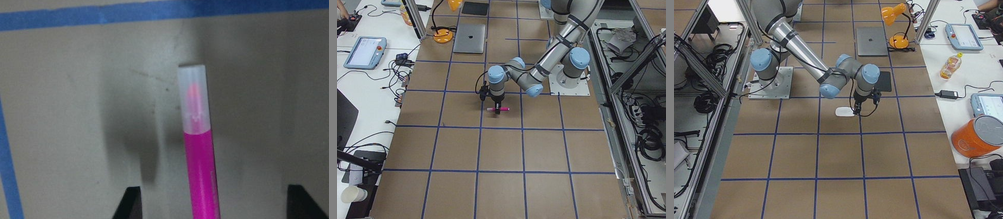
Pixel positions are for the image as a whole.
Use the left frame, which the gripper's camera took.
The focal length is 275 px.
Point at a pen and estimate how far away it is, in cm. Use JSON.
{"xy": [200, 178], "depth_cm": 15.5}
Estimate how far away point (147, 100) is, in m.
0.156
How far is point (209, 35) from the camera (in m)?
0.148
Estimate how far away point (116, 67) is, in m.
0.153
